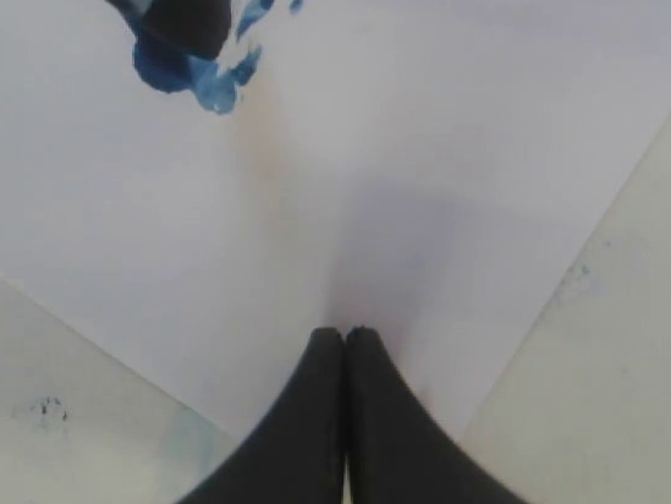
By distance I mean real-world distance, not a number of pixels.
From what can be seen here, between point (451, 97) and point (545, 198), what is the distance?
0.03 meters

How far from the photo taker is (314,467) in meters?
0.07

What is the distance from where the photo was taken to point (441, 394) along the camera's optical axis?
0.13 m

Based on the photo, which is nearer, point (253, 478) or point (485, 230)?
point (253, 478)

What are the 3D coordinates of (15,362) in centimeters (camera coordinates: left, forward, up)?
(6.7, 12.9, -2.3)

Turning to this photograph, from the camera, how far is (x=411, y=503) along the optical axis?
0.215 ft

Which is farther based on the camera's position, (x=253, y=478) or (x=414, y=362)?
(x=414, y=362)

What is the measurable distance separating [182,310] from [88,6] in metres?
0.07

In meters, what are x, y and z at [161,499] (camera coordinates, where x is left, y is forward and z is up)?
(0.036, 0.129, -0.051)

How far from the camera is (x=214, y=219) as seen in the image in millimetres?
132

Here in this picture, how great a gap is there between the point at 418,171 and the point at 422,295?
0.03m

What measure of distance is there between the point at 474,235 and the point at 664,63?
60mm

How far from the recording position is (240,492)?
6.8cm

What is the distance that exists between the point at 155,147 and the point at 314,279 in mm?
46

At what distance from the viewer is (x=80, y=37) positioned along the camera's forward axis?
0.13 m

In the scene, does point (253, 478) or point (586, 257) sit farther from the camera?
point (586, 257)

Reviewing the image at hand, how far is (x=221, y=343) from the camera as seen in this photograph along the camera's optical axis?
0.13 m

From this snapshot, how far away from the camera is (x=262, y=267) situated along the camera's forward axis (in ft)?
0.43

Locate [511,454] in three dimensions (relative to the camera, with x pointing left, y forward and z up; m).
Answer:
(-0.038, 0.133, -0.043)

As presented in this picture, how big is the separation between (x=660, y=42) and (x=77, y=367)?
0.15m

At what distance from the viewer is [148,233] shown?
131mm
